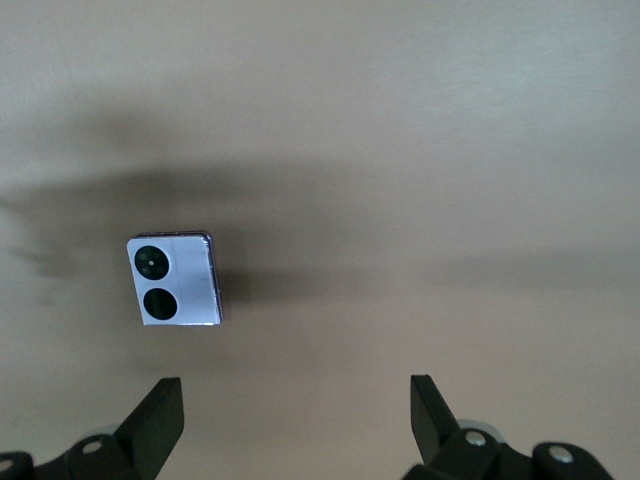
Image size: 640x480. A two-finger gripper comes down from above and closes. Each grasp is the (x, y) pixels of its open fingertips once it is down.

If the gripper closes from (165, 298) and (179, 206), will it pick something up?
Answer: No

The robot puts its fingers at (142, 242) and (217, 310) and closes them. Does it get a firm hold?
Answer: No

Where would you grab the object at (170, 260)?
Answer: [[128, 237], [224, 252]]

